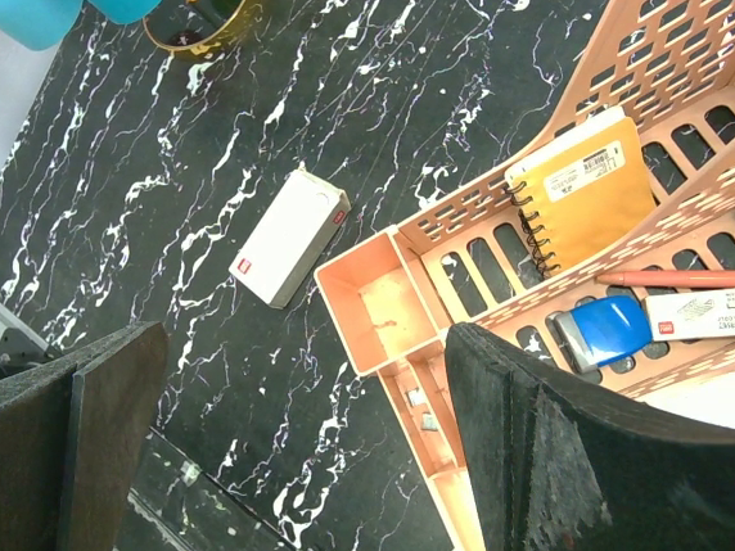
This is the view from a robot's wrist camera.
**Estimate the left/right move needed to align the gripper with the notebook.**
17.5 cm to the right

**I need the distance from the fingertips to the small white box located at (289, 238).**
29.9 cm

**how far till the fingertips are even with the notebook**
16.6 cm

